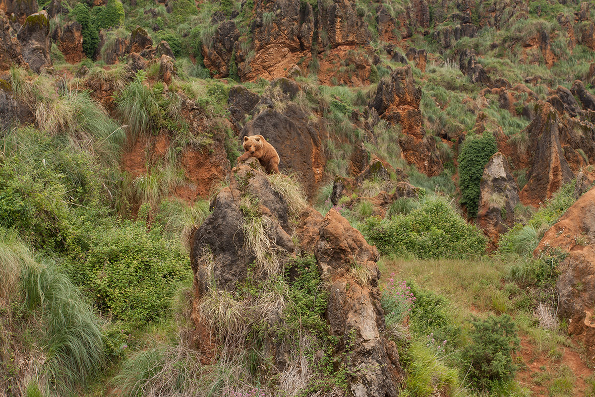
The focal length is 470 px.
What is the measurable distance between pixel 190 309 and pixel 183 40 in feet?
111

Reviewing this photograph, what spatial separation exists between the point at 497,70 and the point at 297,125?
106 ft

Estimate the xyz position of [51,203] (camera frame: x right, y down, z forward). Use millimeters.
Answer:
(-3733, 72, 7133)

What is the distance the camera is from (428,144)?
27562mm

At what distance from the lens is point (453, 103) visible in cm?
3391

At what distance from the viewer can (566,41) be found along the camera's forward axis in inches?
1987

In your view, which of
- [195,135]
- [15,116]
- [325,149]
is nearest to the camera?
[15,116]

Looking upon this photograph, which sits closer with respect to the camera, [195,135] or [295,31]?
[195,135]

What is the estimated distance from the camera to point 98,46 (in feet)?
107

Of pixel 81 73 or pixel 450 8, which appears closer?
pixel 81 73

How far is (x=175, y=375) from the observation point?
5352 millimetres

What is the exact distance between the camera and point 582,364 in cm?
712

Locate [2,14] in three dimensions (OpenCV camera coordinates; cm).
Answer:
(-641, -400, 1021)

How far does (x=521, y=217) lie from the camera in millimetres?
16125

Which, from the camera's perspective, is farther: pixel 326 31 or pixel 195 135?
pixel 326 31

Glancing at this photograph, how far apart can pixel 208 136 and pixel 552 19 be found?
56.0 m

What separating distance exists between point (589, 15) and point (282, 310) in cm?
6329

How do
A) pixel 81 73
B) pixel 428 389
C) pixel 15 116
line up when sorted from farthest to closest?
1. pixel 81 73
2. pixel 15 116
3. pixel 428 389

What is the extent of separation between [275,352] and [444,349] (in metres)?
2.67

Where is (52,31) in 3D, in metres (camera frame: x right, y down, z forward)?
(-16.59, -11.31, 31.83)

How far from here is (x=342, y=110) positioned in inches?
932

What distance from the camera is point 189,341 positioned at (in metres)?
5.74

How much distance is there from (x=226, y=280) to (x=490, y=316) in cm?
393
